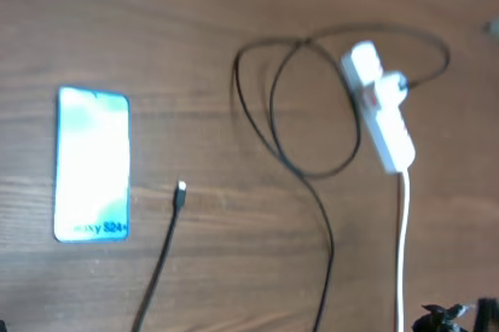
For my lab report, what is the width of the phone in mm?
74
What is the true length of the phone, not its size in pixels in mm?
158
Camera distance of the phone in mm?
410
